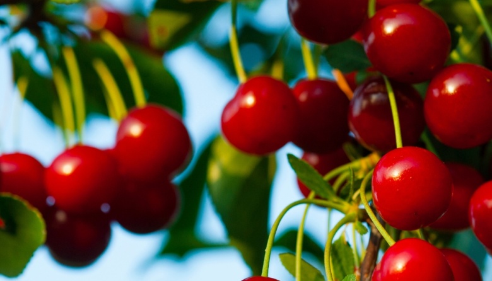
1. Which of the two, the green cherry stem at pixel column 370, row 210 or the cherry stem at pixel column 76, row 88, is further from the camera?
The cherry stem
2. Not the length, the width: how wide is the ripe red cherry at pixel column 404, row 44?
0.020 m
3. The green leaf at pixel column 242, row 198 — depth?
0.358 m
